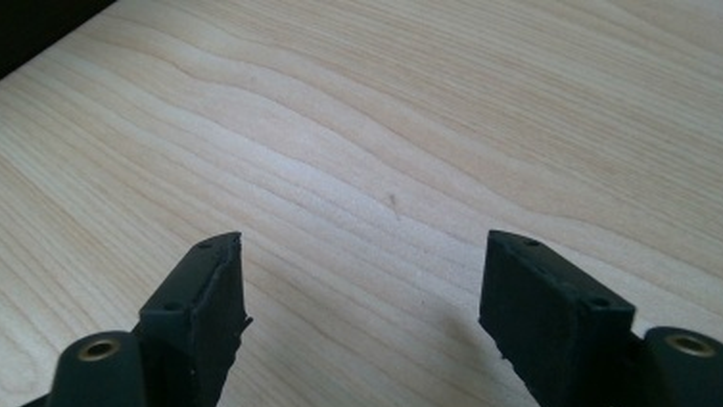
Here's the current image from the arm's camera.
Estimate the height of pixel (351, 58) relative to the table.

Pixel (351, 58) is 0.000 m above the table.

